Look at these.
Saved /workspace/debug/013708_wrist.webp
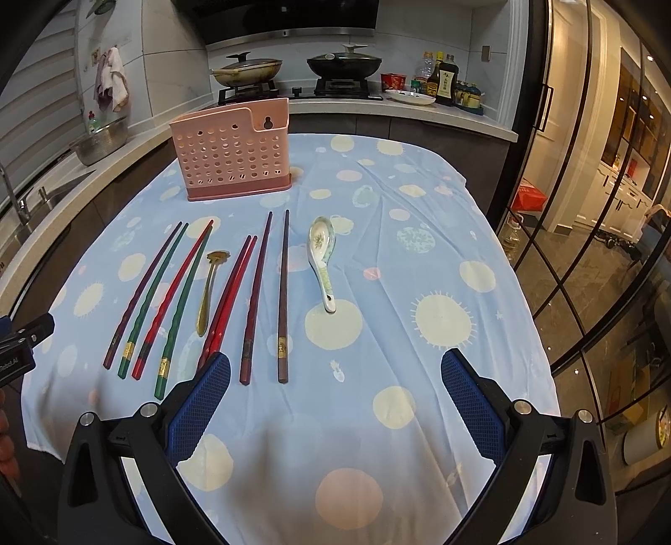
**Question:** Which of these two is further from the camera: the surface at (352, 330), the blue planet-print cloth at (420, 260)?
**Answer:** The blue planet-print cloth at (420, 260), by depth.

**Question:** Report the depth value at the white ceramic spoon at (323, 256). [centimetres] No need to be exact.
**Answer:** Around 29 centimetres.

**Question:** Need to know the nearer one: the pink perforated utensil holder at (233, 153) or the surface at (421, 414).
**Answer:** The surface at (421, 414) is in front.

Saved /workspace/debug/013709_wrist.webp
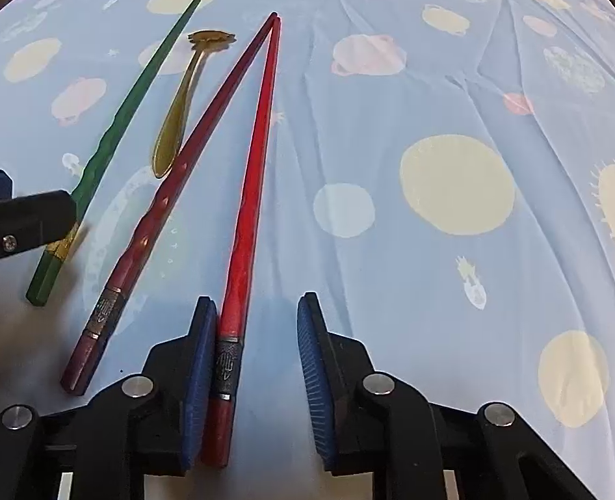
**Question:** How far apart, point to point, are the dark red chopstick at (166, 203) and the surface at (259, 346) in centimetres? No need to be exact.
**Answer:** The distance is about 7 centimetres.

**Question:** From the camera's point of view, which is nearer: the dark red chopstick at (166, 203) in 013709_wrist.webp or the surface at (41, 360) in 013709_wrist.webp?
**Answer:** The surface at (41, 360) in 013709_wrist.webp, by the look of it.

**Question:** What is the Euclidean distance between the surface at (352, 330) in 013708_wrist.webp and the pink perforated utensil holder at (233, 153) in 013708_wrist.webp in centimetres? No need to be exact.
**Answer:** Roughly 31 centimetres in a straight line.

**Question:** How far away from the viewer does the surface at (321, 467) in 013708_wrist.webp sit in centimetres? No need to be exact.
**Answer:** Approximately 15 centimetres.

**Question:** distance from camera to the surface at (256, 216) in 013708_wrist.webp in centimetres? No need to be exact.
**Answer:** The camera is 34 centimetres from the surface at (256, 216) in 013708_wrist.webp.

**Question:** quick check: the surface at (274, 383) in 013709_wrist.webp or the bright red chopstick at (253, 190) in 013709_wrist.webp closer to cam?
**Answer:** The surface at (274, 383) in 013709_wrist.webp is in front.

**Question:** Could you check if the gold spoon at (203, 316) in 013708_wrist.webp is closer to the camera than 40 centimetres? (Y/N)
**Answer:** Y

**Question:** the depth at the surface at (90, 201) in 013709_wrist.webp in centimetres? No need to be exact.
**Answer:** The camera is 15 centimetres from the surface at (90, 201) in 013709_wrist.webp.

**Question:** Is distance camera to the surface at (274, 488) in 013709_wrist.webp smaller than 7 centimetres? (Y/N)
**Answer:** N

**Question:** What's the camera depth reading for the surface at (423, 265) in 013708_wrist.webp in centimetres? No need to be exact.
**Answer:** The camera is 29 centimetres from the surface at (423, 265) in 013708_wrist.webp.

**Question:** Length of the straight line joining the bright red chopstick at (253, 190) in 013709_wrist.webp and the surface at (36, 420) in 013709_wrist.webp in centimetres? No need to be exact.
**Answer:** I get 11 centimetres.

